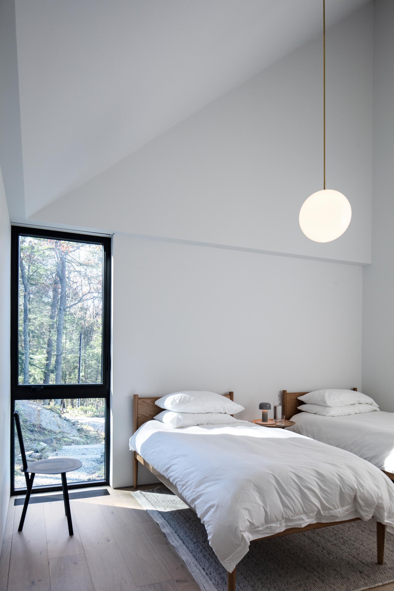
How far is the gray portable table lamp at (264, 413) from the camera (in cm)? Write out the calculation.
Edge pixels: (265, 402), (265, 422)
Physical size ≈ 18.3 cm
Apparent size = 422 - 402 = 20 px
Focal length ≈ 410 px
Distance from the camera = focal length · physical size / apparent size = 410 · 18.3 / 20 = 375.1 cm
